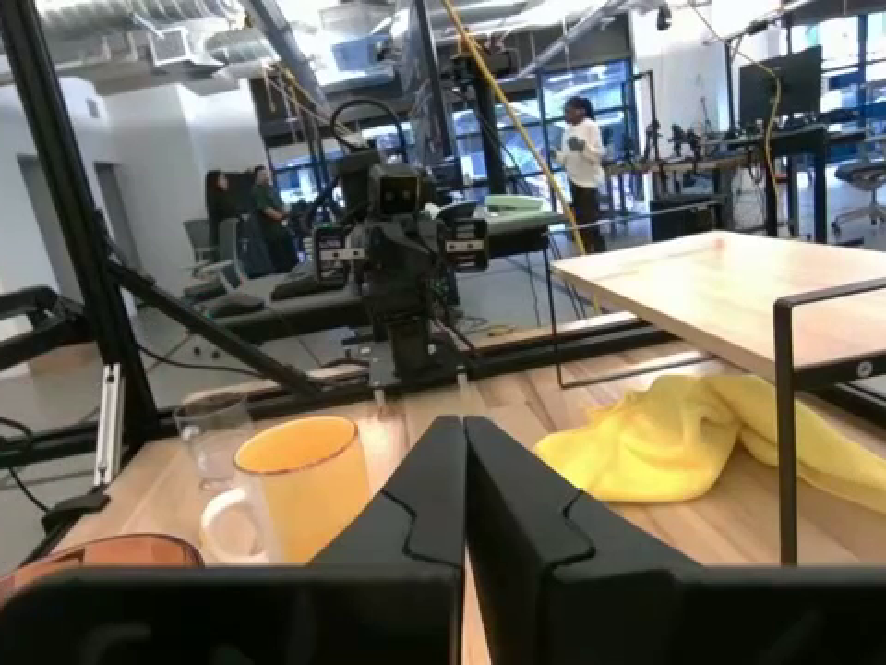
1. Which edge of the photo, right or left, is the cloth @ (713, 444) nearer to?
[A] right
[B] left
[A]
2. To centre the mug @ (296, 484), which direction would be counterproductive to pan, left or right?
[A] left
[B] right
[B]
